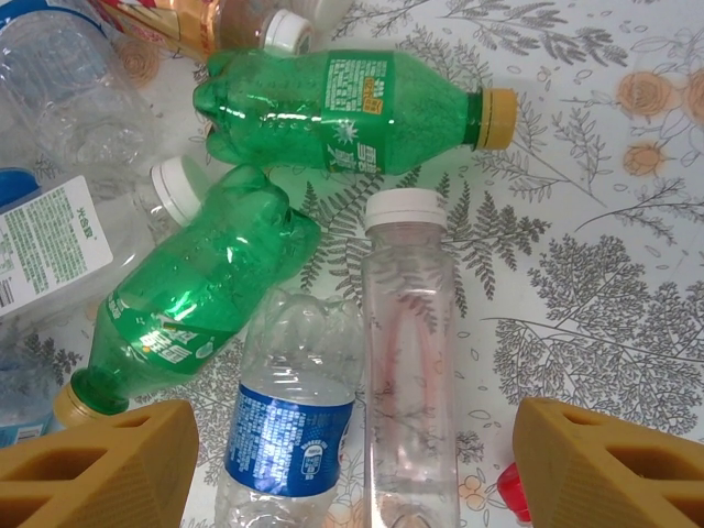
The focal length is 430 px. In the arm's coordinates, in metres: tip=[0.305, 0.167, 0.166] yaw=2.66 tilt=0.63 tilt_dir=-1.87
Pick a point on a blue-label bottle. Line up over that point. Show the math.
Blue-label bottle: pixel (292, 430)
Spot straight below the gripper: (385, 372)
Offset right in the picture ≈ -0.040 m
Offset up in the picture ≈ -0.023 m
Picture right, in the arm's axes = (cos(yaw), sin(yaw)) = (cos(2.66), sin(2.66)) = (-0.886, 0.463)
Picture up, in the arm's axes = (-sin(yaw), cos(yaw)) = (-0.463, -0.886)
Move = offset right × picture right + offset up × picture up = -0.040 × (-0.886, 0.463) + (-0.023) × (-0.463, -0.886) = (0.046, 0.002) m
Goal = tip + move = (0.305, 0.167) + (0.046, 0.002) = (0.351, 0.169) m
Length of the move = √(0.046² + 0.002²) = 0.046 m
Already lined up (within 0.02 m)? 0.046 ≥ 0.02, so no
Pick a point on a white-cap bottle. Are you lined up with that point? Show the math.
White-cap bottle: pixel (410, 363)
Spot straight below the gripper: (385, 372)
Offset right in the picture ≈ 0.011 m
Offset up in the picture ≈ 0.005 m
Picture right, in the arm's axes = (cos(yaw), sin(yaw)) = (cos(2.66), sin(2.66)) = (-0.886, 0.463)
Picture up, in the arm's axes = (-sin(yaw), cos(yaw)) = (-0.463, -0.886)
Move = offset right × picture right + offset up × picture up = 0.011 × (-0.886, 0.463) + 0.005 × (-0.463, -0.886) = (-0.012, 0.001) m
Goal = tip + move = (0.305, 0.167) + (-0.012, 0.001) = (0.293, 0.168) m
Length of the move = √((-0.012)² + 0.001²) = 0.012 m
Lined up (within 0.02 m)? 0.012 < 0.02, so yes
